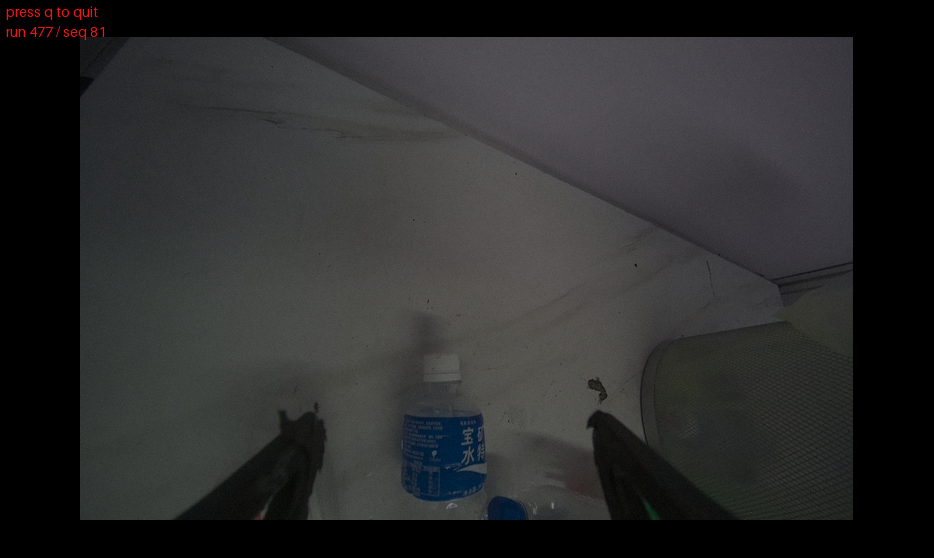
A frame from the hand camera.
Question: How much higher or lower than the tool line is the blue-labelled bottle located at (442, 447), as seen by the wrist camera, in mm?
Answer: 94 millimeters down

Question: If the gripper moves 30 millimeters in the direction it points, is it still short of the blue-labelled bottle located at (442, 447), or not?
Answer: yes

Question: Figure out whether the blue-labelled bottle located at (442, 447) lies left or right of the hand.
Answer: left

